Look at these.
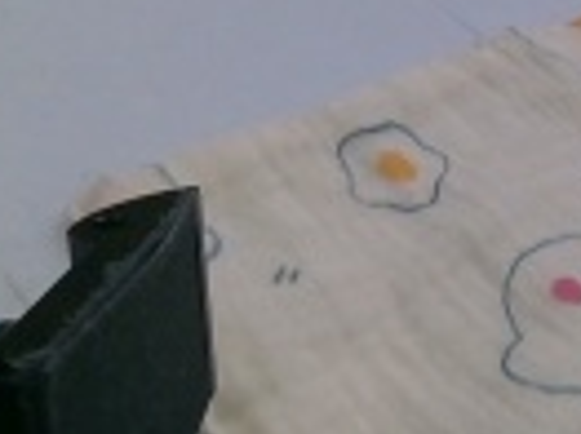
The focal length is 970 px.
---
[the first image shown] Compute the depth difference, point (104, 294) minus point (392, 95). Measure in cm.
-17.4
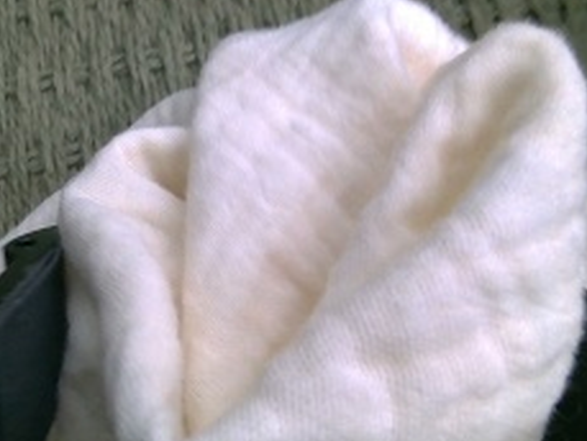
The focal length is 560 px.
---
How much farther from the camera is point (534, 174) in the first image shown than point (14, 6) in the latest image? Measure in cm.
7.6
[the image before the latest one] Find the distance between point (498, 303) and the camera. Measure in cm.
20.4
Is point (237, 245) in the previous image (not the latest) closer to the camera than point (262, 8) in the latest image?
no
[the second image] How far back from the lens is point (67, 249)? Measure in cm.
8.7
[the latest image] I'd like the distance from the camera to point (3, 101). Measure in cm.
15.0
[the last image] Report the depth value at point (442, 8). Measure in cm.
17.8
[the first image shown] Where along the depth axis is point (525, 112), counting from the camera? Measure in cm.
25.4
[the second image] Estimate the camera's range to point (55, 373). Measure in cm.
8.3
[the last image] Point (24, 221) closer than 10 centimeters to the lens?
no
